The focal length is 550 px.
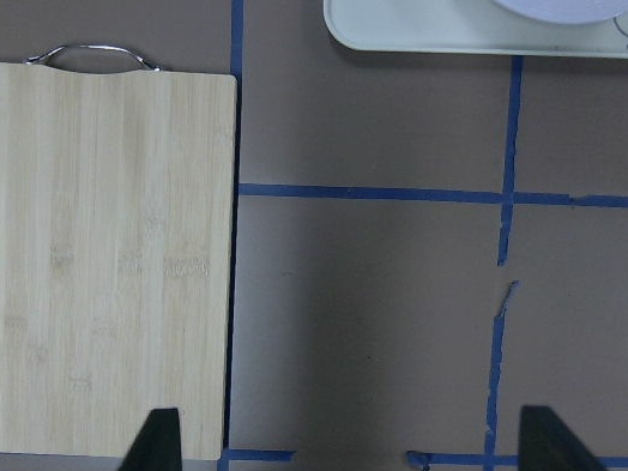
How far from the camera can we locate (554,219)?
1.596ft

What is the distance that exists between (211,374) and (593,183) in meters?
0.37

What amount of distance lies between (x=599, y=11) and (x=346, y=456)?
0.44 m

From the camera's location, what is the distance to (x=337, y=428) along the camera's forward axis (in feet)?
1.65

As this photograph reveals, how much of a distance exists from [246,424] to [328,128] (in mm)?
271

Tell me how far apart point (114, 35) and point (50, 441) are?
34.9 centimetres

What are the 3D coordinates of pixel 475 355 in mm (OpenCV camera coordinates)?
(143, 106, 499)

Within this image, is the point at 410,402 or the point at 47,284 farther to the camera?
the point at 410,402

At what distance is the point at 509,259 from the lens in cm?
48.9

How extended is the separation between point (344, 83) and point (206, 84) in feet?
0.38

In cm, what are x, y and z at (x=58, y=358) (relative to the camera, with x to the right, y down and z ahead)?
(-21.6, 10.4, 46.7)

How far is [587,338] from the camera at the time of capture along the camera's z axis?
501 mm

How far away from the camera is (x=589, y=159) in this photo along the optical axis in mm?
483

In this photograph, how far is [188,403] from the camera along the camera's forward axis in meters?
0.48

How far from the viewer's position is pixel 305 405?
19.62 inches

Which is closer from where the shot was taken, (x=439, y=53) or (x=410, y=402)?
(x=439, y=53)

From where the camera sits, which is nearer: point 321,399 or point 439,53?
point 439,53

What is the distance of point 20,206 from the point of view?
0.45 meters

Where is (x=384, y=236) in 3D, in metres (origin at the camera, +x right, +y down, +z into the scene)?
(0.061, 0.001, 0.484)

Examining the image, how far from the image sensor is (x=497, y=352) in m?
0.50
